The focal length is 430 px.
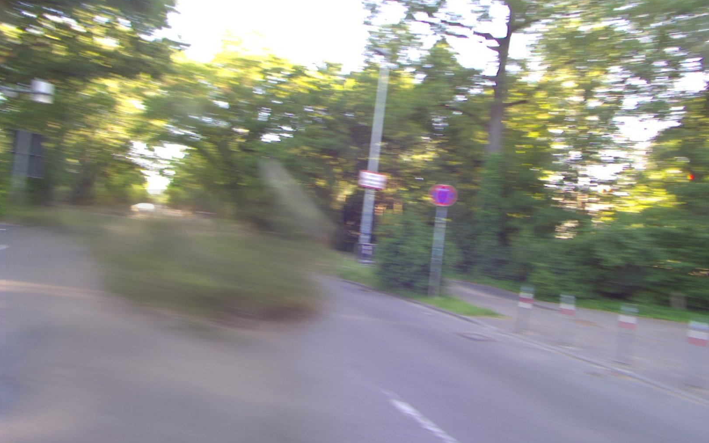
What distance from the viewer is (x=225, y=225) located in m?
39.6

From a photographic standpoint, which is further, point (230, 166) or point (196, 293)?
point (230, 166)

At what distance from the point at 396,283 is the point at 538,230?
37.7ft

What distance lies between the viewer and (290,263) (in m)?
13.8

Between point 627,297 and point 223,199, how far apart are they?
40958 mm

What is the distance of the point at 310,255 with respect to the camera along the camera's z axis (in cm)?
2068

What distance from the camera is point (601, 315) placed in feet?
43.7

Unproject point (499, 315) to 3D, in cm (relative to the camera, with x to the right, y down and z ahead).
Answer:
(376, 235, 1097)

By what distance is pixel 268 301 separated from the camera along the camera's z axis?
9173 mm

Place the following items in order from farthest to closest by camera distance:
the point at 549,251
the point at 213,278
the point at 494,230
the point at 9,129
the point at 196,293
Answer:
the point at 9,129
the point at 494,230
the point at 549,251
the point at 213,278
the point at 196,293

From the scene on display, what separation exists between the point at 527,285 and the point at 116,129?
6089 cm

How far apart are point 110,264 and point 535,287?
45.0 feet

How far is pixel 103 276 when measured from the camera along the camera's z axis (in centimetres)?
959

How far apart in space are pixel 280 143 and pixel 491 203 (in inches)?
498

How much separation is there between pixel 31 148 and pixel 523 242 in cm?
3404

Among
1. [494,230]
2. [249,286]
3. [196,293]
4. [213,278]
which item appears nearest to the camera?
[196,293]

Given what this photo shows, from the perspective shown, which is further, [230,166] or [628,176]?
[230,166]

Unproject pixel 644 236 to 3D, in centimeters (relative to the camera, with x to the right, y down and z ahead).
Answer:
(1000, 51, 1440)

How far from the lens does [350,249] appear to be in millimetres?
35670

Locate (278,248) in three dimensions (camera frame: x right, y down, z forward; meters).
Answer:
(-2.34, 0.82, 13.60)

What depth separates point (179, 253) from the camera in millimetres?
18142

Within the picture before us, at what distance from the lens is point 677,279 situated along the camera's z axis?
47.8 feet

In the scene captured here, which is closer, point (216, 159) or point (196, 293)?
point (196, 293)
